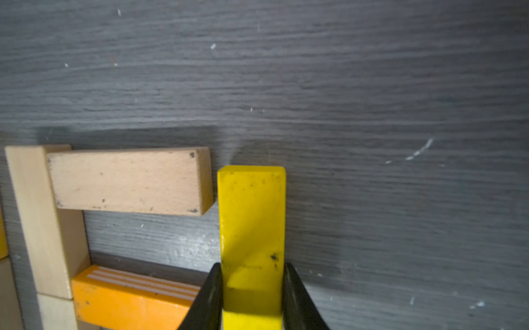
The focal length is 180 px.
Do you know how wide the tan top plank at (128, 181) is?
3.0 cm
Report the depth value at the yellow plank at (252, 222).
7.9 cm
